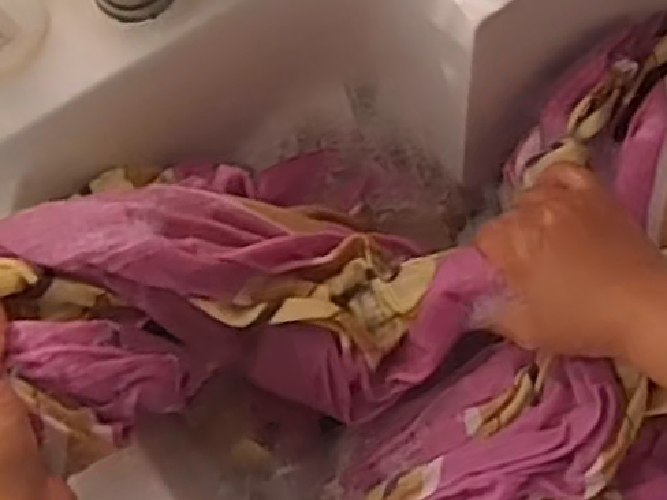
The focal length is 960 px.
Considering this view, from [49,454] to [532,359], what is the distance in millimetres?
251

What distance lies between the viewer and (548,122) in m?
0.565

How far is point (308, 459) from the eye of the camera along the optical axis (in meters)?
0.582

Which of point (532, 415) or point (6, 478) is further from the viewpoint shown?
point (532, 415)

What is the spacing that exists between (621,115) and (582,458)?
8.46 inches

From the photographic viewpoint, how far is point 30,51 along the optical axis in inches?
20.85

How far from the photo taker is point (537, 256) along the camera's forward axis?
1.578ft

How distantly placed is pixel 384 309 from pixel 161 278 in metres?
0.127

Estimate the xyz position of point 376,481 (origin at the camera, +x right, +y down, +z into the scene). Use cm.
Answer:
(2.6, 12.7, 53.7)

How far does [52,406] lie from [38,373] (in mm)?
15

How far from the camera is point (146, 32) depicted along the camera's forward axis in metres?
0.552

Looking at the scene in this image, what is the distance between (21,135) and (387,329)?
223 mm

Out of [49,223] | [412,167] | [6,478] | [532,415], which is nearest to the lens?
[6,478]

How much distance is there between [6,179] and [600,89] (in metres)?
0.341

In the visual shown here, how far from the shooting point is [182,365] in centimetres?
48.2

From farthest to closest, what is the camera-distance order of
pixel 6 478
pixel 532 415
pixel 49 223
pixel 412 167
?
pixel 412 167, pixel 532 415, pixel 49 223, pixel 6 478

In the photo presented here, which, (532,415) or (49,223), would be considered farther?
(532,415)

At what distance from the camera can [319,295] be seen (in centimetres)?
50.7

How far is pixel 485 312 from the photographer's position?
0.509 metres

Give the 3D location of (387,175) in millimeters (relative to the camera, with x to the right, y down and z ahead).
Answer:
(38, -51, 643)

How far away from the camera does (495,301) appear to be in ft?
1.657

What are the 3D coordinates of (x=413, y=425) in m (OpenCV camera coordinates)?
(0.047, 0.098, 0.543)
